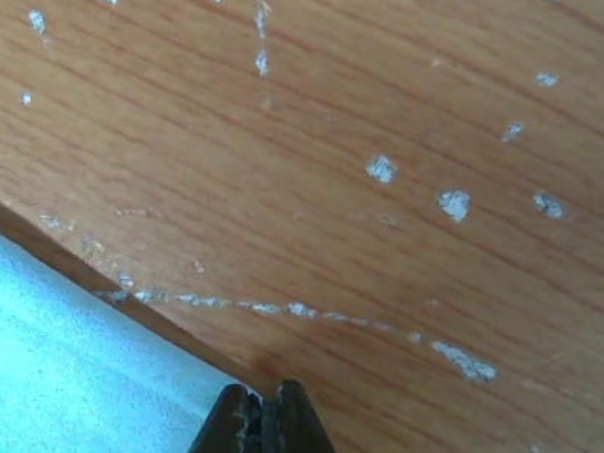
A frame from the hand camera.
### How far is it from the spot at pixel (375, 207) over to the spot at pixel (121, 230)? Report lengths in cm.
4.1 cm.

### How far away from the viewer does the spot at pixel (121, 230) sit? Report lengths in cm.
9.6 cm.

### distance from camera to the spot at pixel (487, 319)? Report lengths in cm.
9.5 cm.

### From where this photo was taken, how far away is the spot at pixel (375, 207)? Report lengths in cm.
9.4 cm.

